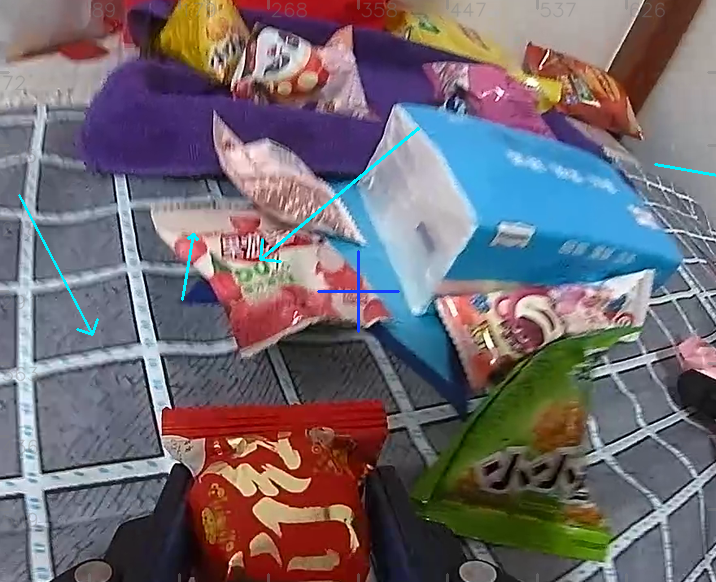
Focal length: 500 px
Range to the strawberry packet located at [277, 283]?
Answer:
Maybe 15.8 cm.
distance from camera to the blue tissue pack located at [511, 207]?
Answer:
The blue tissue pack located at [511, 207] sits about 18.6 cm away.
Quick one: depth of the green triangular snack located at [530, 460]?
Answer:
About 13.1 cm from the camera.
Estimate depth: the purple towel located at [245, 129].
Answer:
The purple towel located at [245, 129] sits about 21.3 cm away.
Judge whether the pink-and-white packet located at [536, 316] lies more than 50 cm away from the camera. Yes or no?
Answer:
No.
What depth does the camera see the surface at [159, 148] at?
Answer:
About 20.5 cm from the camera.
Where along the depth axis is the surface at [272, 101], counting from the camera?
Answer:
It's about 25.0 cm away.
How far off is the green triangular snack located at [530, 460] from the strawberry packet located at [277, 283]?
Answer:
It's about 9.3 cm.
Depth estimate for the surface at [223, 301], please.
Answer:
15.3 cm or so.
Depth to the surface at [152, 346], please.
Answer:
It's roughly 15.4 cm from the lens.
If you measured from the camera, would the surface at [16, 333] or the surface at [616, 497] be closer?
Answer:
The nearer one is the surface at [16, 333].
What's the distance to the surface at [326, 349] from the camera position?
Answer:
About 17.9 cm.
